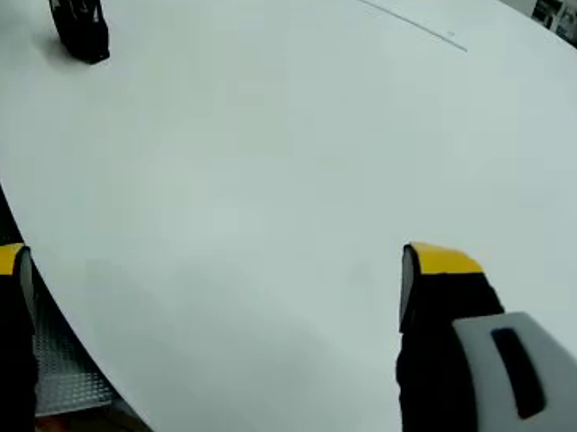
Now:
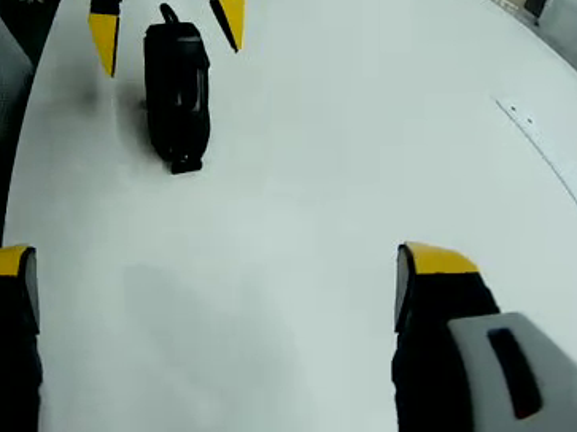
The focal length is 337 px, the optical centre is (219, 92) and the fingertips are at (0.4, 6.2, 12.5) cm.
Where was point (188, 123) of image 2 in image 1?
[91, 31]
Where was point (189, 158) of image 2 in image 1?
[97, 51]
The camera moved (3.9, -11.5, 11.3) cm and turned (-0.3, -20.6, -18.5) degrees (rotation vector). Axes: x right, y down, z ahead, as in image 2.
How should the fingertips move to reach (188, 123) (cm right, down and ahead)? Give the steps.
Match in image 1: (91, 31)
Lens distortion: too large to triangulate
Depth ≈ 24.1 cm
Right of the camera = (x - centre x) * depth / focal length = (188 - 219) * 24.1 / 337 = -2.2 cm
Down from the camera = (y - centre y) * depth / focal length = (123 - 92) * 24.1 / 337 = 2.2 cm
From the fingertips = (right, down, depth) - fingertips = (-2.2, 2.2, 24.1) - (0.4, 6.2, 12.5) = (-2.6, -4.0, 11.6) cm
Would the fingertips close on that exact spot? no
